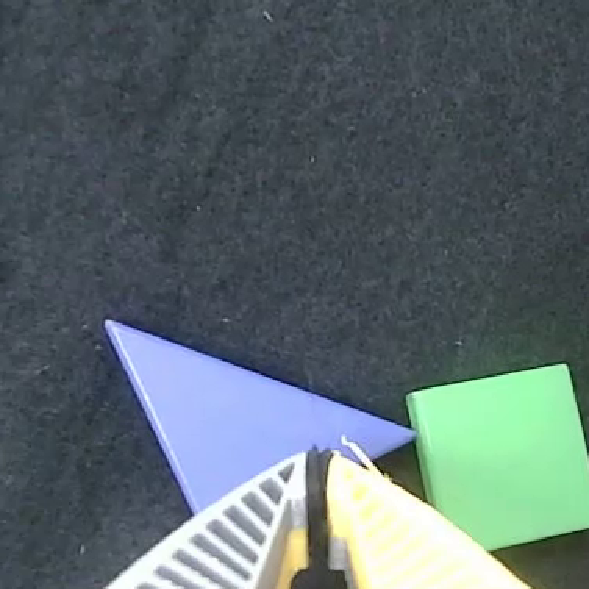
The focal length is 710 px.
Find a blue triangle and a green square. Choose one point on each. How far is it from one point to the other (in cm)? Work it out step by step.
Blue triangle: at (224, 421), depth ~ 14.0 cm
Green square: at (502, 449), depth ~ 14.7 cm
Offset in the image plane ~ 5.7 cm
Depth offset = 14.7 - 14.0 = 0.7 cm
Straight-line distance = sqrt(offset in the image plane**2 + depth offset**2) = sqrt(5.7**2 + 0.7**2) = 5.7 cm
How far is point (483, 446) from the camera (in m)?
0.147
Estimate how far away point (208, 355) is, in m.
0.148
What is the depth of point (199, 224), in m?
0.152
